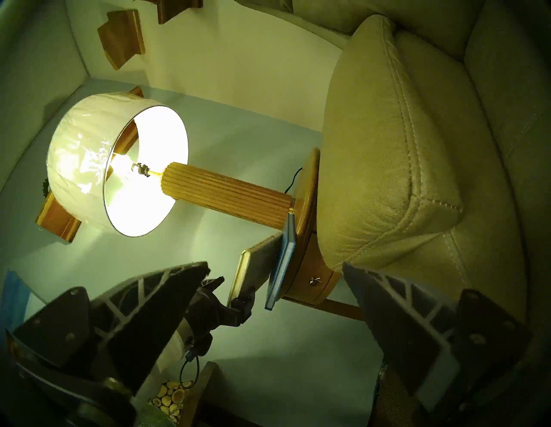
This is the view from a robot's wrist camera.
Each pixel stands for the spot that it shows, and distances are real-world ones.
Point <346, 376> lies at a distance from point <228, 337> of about 541 mm.
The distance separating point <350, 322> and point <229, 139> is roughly 1184 mm.
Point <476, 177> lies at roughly 148 mm from the camera.
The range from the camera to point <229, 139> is 1261 mm.
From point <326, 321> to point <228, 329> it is 428 mm.
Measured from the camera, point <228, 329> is 835 mm away.
